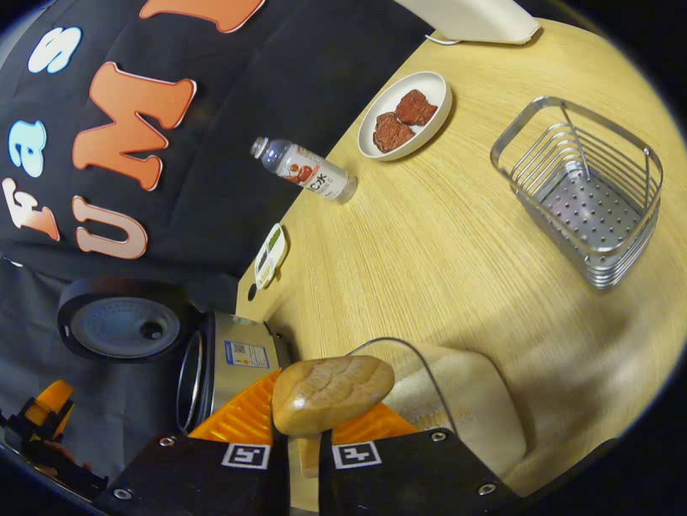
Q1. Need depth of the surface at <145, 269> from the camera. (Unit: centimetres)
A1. About 76.5 cm

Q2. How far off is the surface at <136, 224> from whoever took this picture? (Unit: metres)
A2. About 0.637 m

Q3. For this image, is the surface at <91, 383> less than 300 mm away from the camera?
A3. Nope

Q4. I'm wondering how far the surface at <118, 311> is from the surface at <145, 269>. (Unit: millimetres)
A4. About 581 mm

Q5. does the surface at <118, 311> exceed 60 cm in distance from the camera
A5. Nope

